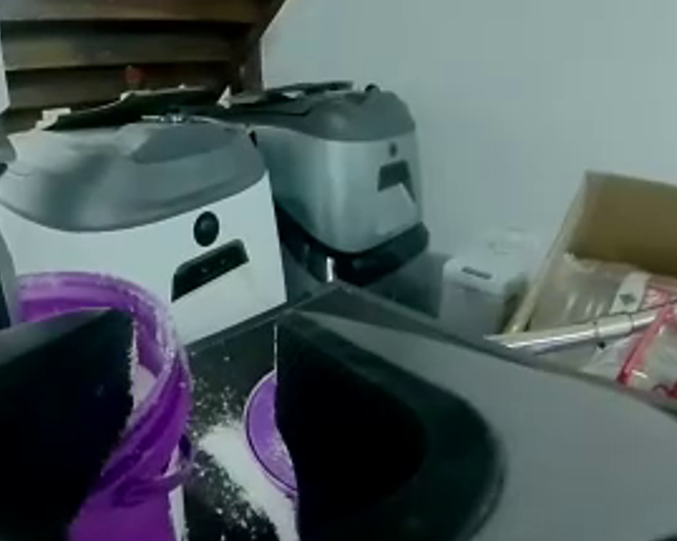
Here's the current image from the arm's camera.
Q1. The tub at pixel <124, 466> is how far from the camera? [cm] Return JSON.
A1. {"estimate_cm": 12.7}

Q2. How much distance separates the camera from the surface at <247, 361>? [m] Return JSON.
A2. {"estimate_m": 0.413}

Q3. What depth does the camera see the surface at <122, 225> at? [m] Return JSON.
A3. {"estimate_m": 0.443}

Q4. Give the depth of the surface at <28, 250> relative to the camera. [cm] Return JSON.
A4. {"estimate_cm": 40.0}

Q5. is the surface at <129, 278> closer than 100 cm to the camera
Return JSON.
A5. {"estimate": true}

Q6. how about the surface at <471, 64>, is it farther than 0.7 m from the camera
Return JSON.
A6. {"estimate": true}

